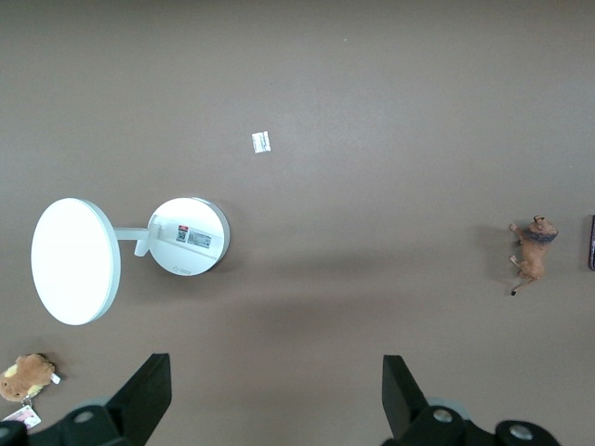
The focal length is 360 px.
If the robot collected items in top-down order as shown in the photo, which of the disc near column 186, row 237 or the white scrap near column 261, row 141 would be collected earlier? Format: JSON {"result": "the white scrap"}
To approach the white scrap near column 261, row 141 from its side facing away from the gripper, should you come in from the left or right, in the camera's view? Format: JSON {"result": "left"}
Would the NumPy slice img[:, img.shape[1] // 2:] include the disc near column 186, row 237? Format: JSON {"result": "no"}
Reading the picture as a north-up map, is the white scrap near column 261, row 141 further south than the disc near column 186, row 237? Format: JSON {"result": "no"}
